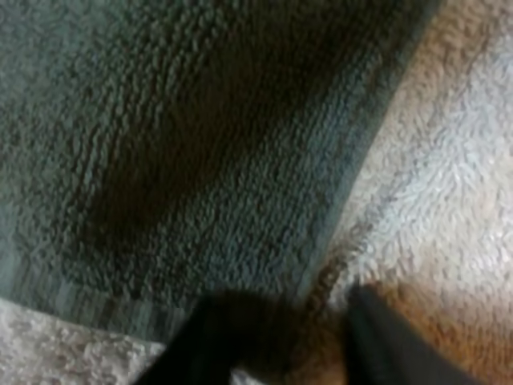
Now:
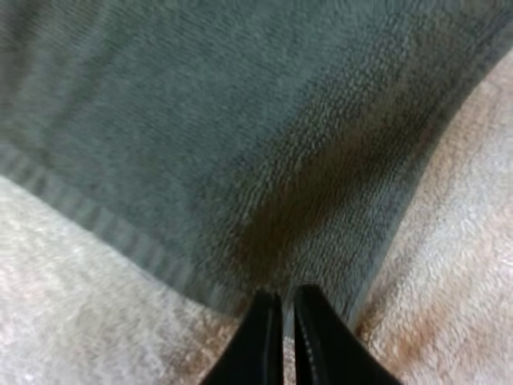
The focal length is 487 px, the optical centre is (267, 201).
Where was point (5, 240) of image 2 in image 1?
out of view
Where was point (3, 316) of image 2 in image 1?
out of view
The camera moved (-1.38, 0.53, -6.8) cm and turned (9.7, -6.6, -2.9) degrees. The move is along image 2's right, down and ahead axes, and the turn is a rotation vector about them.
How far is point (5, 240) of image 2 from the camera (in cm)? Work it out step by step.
Same point in image 1: out of view, so can't triangulate
Depth by eye: about 19.7 cm
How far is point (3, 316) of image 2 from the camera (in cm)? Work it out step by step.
Same point in image 1: out of view, so can't triangulate
Depth by eye: about 19.7 cm
